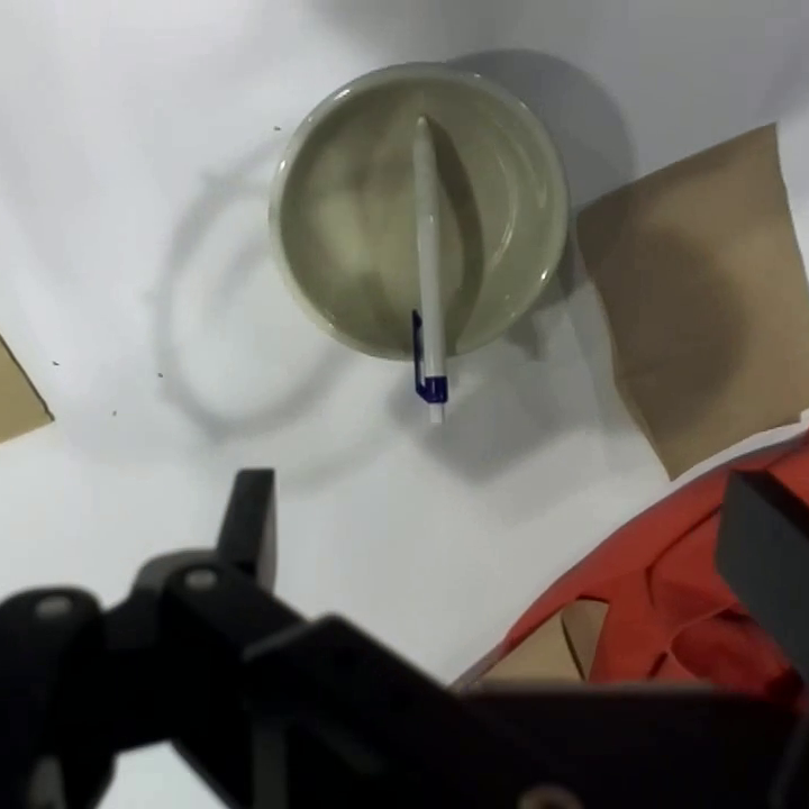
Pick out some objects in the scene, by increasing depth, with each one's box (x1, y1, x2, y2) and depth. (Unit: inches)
1. white pen: [412, 116, 448, 424], 15.6 in
2. beige ceramic bowl: [270, 64, 569, 358], 16.4 in
3. brown paper piece: [561, 599, 609, 680], 20.5 in
4. brown paper piece: [480, 615, 583, 685], 21.0 in

